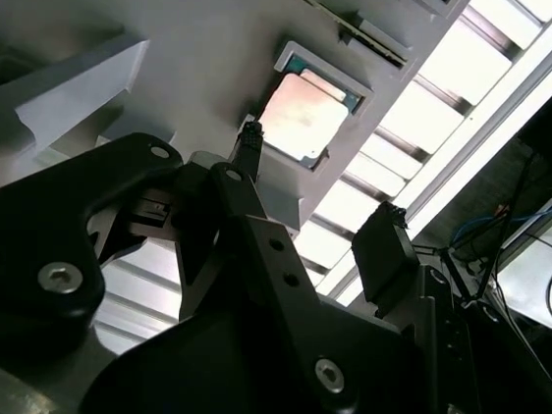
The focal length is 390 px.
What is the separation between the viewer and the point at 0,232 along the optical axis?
65mm

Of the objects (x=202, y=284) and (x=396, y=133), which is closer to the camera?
(x=202, y=284)

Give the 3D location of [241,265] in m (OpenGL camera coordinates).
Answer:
(-0.007, -0.013, -0.084)

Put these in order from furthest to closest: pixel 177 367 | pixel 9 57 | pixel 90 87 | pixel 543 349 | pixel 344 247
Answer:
1. pixel 543 349
2. pixel 344 247
3. pixel 9 57
4. pixel 90 87
5. pixel 177 367

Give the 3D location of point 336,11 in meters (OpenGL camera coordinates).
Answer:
(0.033, 0.106, -0.210)

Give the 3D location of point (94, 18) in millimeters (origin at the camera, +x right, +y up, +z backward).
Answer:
(-99, 104, -216)

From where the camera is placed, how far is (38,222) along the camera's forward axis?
0.071 meters

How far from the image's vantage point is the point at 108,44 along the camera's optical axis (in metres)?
0.194

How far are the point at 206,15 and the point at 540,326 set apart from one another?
5.810ft

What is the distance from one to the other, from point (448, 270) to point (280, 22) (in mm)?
1178

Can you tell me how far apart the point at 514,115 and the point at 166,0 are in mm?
221

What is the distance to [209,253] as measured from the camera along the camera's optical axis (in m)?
0.101

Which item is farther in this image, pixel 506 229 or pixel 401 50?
pixel 506 229

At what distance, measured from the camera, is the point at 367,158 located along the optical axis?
0.265 meters

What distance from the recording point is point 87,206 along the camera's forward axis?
7.9cm

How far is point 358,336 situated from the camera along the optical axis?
81mm

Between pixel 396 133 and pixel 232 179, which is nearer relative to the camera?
pixel 232 179

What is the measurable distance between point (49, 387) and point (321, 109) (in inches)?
7.73

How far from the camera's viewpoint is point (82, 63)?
16.4 cm

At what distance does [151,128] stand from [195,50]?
5.6 centimetres

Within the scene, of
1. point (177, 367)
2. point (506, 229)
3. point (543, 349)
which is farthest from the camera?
point (543, 349)

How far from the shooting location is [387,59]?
0.664ft

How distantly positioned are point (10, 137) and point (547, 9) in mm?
265
